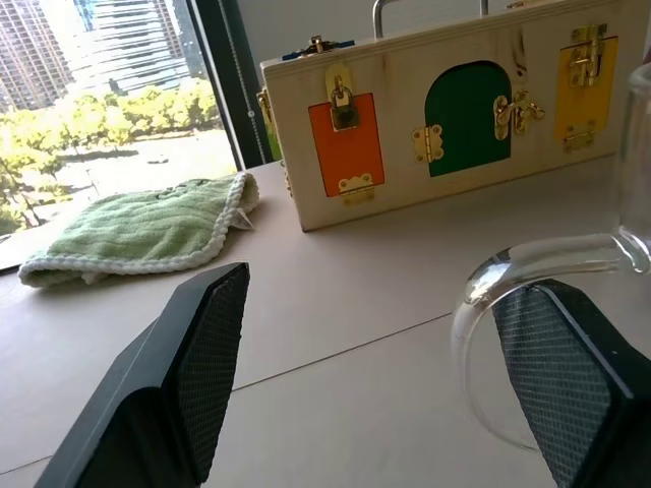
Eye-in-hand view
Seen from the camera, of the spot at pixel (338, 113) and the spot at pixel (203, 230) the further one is the spot at pixel (203, 230).
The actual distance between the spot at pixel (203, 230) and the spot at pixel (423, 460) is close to 25 centimeters.
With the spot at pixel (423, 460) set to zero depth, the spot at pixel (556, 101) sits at 16 centimeters.
